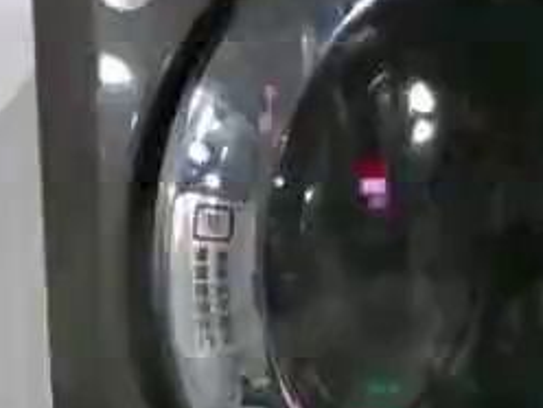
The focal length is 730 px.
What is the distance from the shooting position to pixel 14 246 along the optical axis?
1.244 meters

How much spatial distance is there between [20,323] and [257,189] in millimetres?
863

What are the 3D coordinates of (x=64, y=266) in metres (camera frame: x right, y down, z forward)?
(-0.145, 0.044, 0.494)

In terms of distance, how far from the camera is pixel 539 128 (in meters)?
0.591

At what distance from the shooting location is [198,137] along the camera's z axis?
1.649 feet

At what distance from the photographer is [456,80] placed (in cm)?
57.5

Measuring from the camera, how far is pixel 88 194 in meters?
0.490

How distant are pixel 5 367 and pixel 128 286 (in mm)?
839

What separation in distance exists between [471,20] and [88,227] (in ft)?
1.048

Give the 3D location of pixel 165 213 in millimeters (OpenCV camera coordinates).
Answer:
(-74, 8, 494)

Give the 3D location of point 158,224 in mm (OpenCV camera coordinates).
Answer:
(-78, 15, 494)

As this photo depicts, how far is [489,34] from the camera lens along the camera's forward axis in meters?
0.569

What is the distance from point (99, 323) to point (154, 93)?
0.529ft

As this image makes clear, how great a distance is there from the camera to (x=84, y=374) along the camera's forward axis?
483 mm

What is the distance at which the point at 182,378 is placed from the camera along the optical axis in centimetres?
48.3

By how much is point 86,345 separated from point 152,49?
0.206 meters

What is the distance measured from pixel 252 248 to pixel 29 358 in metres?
0.857

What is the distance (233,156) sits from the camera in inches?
19.97
